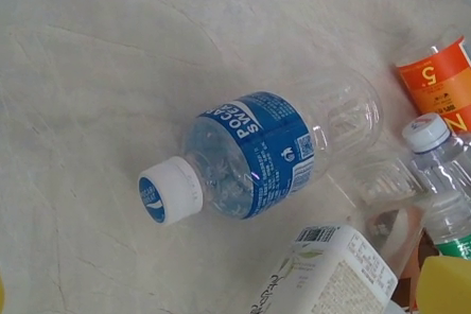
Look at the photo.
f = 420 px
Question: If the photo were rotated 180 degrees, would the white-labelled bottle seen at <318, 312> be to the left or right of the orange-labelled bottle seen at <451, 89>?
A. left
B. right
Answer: B.

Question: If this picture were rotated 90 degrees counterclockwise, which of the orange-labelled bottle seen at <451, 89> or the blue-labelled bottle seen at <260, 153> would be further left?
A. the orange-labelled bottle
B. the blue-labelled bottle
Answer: A.

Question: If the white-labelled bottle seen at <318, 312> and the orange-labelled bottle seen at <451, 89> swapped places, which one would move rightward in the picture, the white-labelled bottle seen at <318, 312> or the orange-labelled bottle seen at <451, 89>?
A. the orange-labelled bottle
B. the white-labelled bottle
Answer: B.

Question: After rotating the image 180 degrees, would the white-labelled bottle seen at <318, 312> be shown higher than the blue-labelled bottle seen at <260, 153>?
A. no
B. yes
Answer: B.

